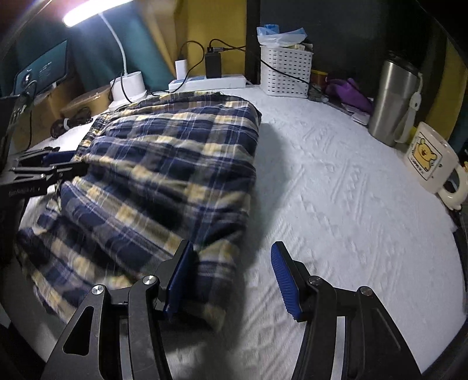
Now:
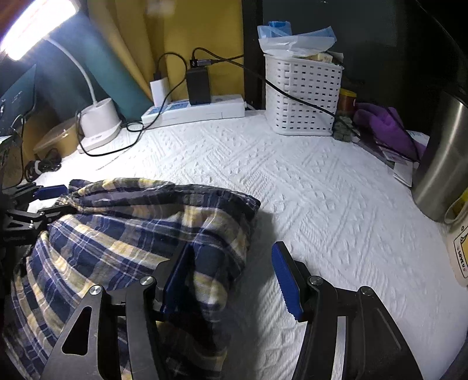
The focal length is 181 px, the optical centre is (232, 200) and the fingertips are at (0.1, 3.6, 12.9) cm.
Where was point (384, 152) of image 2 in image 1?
[346, 107]
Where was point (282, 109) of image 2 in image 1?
[272, 79]
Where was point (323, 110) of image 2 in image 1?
[300, 79]
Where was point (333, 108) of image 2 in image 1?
[306, 79]
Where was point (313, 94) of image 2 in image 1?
[292, 69]
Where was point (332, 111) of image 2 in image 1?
[306, 81]
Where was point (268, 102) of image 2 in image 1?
[262, 76]
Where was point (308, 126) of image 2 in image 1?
[289, 90]
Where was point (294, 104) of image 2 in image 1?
[280, 76]
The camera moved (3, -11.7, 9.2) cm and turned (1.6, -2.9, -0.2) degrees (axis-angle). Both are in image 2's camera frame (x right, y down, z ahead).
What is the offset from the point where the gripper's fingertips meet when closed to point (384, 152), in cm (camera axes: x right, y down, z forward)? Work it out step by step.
In image 1: (346, 107)
Lens distortion: too large to triangulate
Estimated depth ≈ 19.4 cm
Right of the camera ≈ 23.0 cm
Down from the camera ≈ -7.3 cm
From the fingertips = (right, down, depth) - fingertips = (23.0, -7.3, 19.4) - (0.1, 3.6, 12.9) = (22.9, -10.9, 6.5) cm
Would the fingertips close on that exact spot? no
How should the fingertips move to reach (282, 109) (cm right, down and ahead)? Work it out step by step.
In image 1: (272, 79)
Lens distortion: too large to triangulate
Estimated depth ≈ 21.5 cm
Right of the camera ≈ 6.8 cm
Down from the camera ≈ -12.3 cm
From the fingertips = (right, down, depth) - fingertips = (6.8, -12.3, 21.5) - (0.1, 3.6, 12.9) = (6.7, -15.9, 8.6) cm
Would the fingertips close on that exact spot? no
